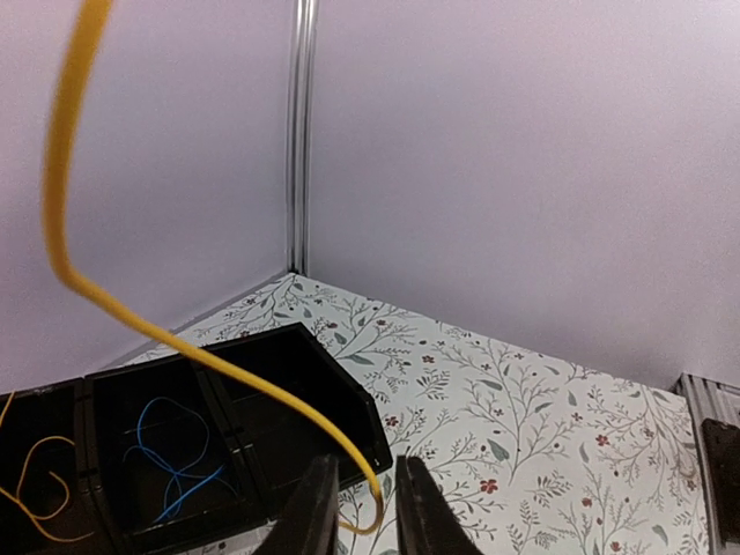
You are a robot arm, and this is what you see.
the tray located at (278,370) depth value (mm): 422
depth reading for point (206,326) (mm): 541
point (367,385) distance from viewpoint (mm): 458
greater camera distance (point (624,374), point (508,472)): point (624,374)
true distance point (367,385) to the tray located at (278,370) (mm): 108
